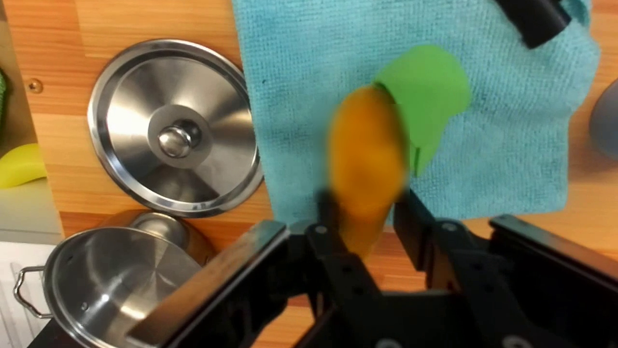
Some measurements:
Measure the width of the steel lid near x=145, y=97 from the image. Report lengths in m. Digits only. 0.090
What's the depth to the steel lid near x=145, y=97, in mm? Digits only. 186
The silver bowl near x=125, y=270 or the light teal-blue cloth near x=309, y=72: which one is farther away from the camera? silver bowl
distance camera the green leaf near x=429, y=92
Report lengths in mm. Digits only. 153
